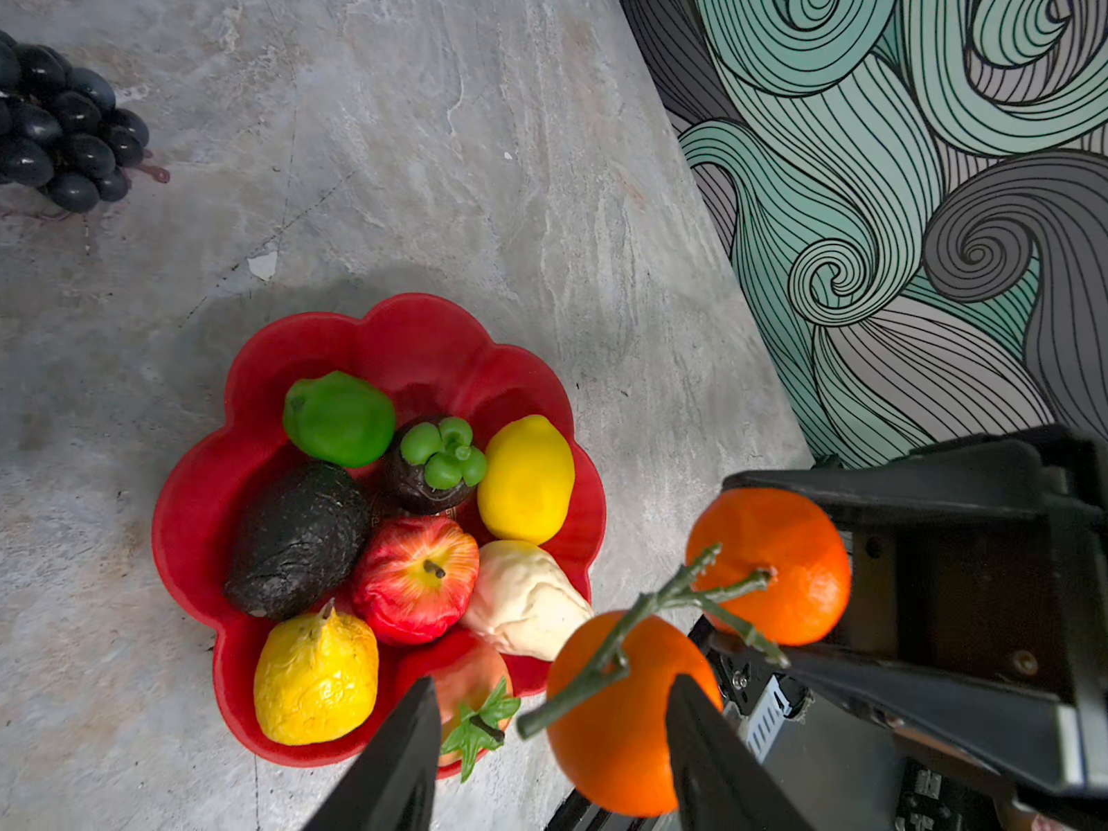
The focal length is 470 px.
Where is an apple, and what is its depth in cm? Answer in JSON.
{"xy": [415, 575], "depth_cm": 24.1}
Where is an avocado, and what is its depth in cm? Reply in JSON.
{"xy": [296, 539], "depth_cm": 21.8}
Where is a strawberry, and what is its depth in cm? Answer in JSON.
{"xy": [473, 691], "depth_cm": 23.2}
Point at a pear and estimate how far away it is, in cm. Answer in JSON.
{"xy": [519, 601], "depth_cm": 26.7}
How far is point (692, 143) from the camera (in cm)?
69.1
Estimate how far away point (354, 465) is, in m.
0.263
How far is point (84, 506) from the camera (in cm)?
22.3
